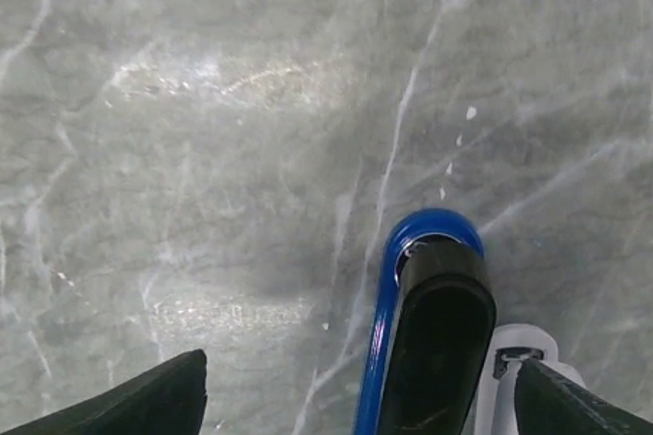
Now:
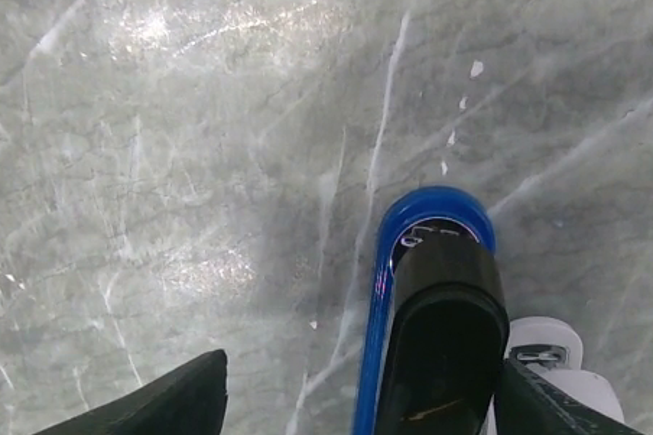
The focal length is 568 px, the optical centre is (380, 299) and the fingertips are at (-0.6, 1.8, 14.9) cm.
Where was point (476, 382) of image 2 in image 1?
[469, 359]
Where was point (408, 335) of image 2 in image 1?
[413, 318]
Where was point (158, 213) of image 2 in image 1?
[197, 223]
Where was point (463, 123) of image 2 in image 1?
[458, 157]
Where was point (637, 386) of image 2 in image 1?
[607, 390]
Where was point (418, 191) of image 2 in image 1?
[420, 212]
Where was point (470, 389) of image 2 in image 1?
[464, 365]
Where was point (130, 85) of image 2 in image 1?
[183, 115]
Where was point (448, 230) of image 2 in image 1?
[446, 240]
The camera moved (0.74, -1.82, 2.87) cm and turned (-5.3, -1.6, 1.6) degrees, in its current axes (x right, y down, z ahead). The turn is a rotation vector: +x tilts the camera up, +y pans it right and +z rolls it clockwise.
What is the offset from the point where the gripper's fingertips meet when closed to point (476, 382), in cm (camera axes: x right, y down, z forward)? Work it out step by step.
Match in image 1: (469, 359)
Lens distortion: small
With the camera's turn undone = (469, 359) rotated by (5.3, 1.6, -1.6) degrees = (486, 304)
Parallax in y = 304 − 382 = -78 px
Pixels from centre = 304 − 299 = 5 px
Depth = (focal length × move down − pixels from centre × move ahead) / parallax = (568 × (-1.82) − 5 × 2.87) / (-78) = (-1033.76 − 14.35) / (-78) = -1048.11 / (-78) = 13.4 cm
Right of the camera = (x − centre x) × depth / focal length = (476 − 380) × 13.4 / 568 = 2.3 cm
Down from the camera = (y − centre y) × depth / focal length = (382 − 299) × 13.4 / 568 = 2.0 cm
Offset = (right, down, depth) − fingertips = (2.3, 2.0, 13.4) − (-0.6, 1.8, 14.9) = (2.9, 0.2, -1.5) cm
Is that point where the fingertips would close? maybe
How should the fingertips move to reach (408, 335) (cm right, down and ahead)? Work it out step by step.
Match in image 1: (413, 318)
Lens distortion: small
With the camera's turn undone = (413, 318) rotated by (5.3, 1.6, -1.6) degrees = (429, 264)
Parallax in y = 264 − 335 = -71 px
Pixels from centre = 264 − 299 = -35 px
Depth = (focal length × move down − pixels from centre × move ahead) / parallax = (568 × (-1.82) − (-35) × 2.87) / (-71) = (-1033.76 − (-100.45)) / (-71) = -933.31 / (-71) = 13.1 cm
Right of the camera = (x − centre x) × depth / focal length = (408 − 380) × 13.1 / 568 = 0.6 cm
Down from the camera = (y − centre y) × depth / focal length = (335 − 299) × 13.1 / 568 = 0.8 cm
Offset = (right, down, depth) − fingertips = (0.6, 0.8, 13.1) − (-0.6, 1.8, 14.9) = (1.2, -1.0, -1.8) cm
Is that point where the fingertips would close? no
